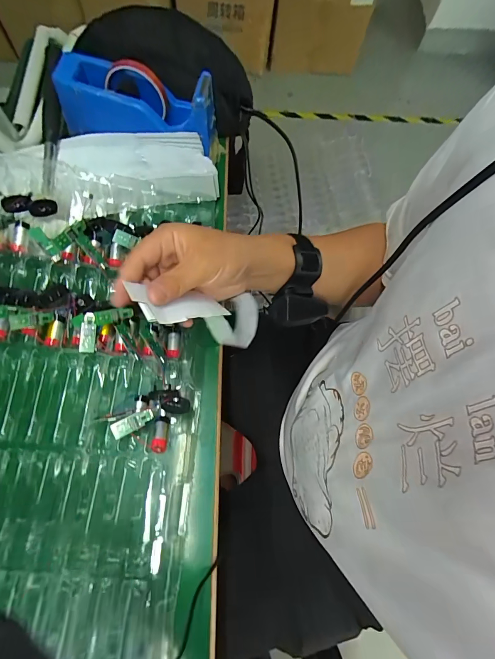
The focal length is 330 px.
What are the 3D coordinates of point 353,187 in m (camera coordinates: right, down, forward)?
(0.258, -0.350, 0.845)

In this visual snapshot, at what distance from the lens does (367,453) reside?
270 millimetres

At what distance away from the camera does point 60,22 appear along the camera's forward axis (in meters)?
1.592

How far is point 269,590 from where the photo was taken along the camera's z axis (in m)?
0.440

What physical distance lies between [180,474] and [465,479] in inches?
10.25

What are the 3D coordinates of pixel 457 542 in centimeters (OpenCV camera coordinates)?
(11.0, 11.3, 17.3)

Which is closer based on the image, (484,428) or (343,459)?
(484,428)

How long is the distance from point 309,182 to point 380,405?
0.709m

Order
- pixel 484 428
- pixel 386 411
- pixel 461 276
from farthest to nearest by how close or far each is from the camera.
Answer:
pixel 386 411
pixel 461 276
pixel 484 428

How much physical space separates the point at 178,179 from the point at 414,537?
0.448m

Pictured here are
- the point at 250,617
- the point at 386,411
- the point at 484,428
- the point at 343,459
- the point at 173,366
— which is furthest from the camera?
the point at 250,617

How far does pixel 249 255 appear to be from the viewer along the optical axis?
1.004ft

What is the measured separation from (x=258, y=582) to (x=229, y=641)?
79 millimetres

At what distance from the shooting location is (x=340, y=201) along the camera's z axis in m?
0.816

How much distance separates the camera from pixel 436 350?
22.0 cm

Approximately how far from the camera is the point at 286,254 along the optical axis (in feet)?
1.114

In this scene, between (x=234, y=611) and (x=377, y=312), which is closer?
(x=377, y=312)

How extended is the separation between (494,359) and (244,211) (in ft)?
2.277

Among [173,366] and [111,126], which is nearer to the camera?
[173,366]

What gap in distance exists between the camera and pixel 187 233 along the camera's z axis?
0.914 feet

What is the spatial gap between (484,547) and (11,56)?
7.226 feet

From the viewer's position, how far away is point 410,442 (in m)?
0.232

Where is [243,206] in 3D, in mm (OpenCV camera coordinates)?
(-12, -288, 777)
